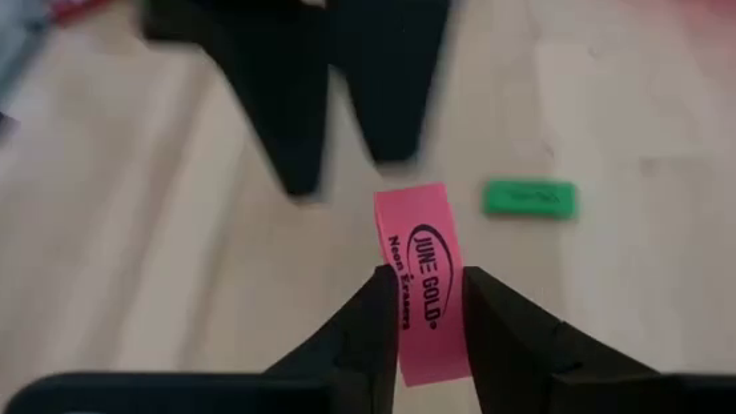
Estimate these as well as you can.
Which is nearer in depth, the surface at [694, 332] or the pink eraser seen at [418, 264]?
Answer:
The pink eraser seen at [418, 264].
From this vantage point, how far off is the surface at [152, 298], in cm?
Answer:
24.6 cm.
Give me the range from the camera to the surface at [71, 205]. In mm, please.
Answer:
292 mm.
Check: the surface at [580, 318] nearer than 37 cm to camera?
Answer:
Yep.
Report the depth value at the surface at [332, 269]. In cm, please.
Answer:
23.4 cm.
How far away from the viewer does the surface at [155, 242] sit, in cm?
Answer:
26.5 cm.
